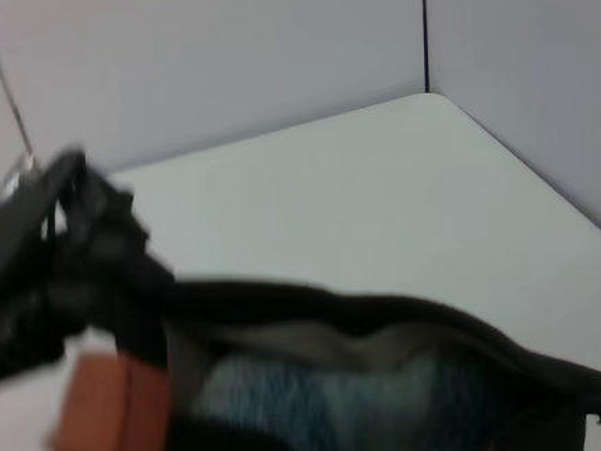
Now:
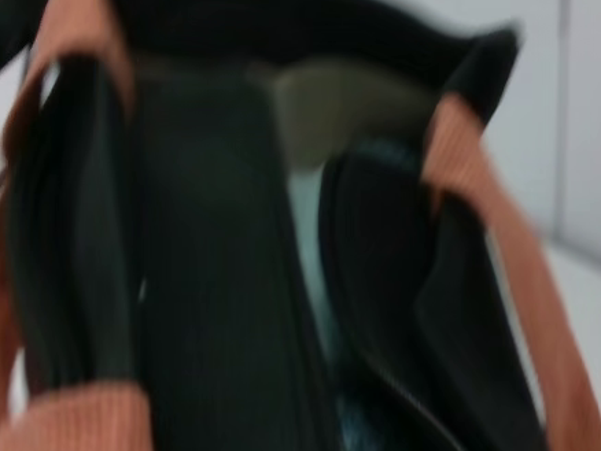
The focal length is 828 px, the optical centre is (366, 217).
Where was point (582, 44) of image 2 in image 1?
out of view
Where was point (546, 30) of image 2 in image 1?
out of view
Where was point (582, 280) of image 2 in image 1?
out of view
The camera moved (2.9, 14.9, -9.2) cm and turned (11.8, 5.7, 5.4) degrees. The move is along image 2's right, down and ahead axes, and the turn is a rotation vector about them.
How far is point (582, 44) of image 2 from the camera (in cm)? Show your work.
In image 1: out of view, so can't triangulate
Estimated depth ≈ 61.0 cm
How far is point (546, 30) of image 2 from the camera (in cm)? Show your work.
In image 1: out of view, so can't triangulate
Estimated depth ≈ 63.5 cm
